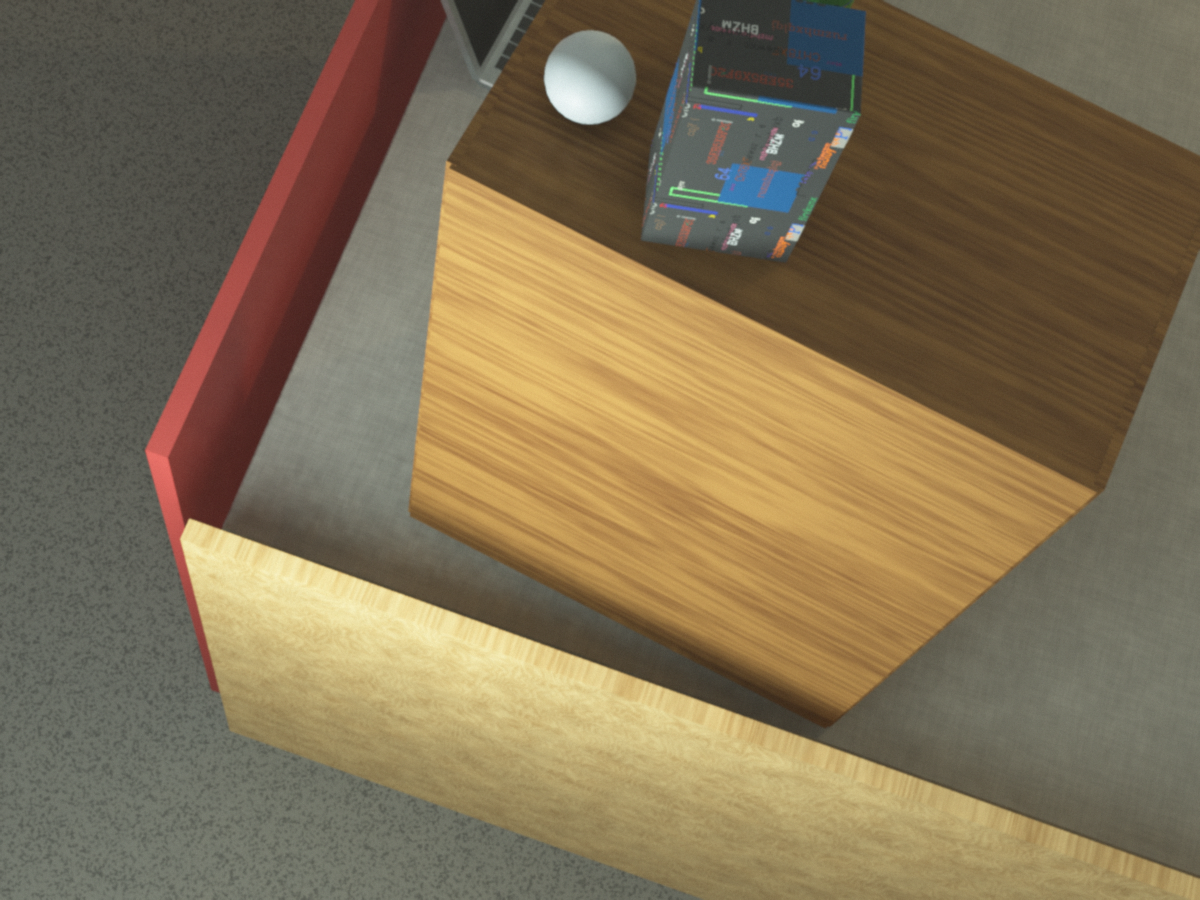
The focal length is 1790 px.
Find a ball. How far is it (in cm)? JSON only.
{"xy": [590, 77], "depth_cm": 108.7}
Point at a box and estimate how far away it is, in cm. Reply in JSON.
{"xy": [753, 124], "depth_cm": 97.7}
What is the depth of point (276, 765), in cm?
228.3
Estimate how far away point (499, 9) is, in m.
1.890
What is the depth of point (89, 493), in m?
2.379
